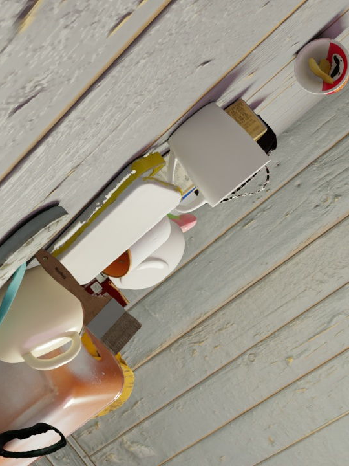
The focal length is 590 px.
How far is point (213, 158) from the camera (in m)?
0.613
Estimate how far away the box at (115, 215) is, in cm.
68.0
